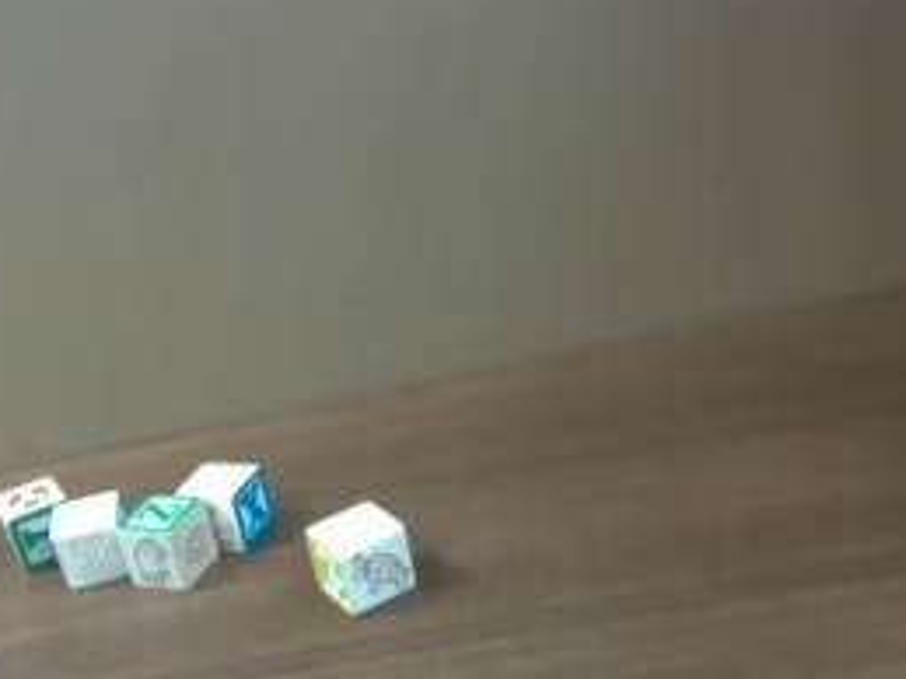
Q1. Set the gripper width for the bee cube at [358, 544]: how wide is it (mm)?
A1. approx. 36 mm

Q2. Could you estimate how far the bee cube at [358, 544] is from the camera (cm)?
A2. approx. 44.4 cm

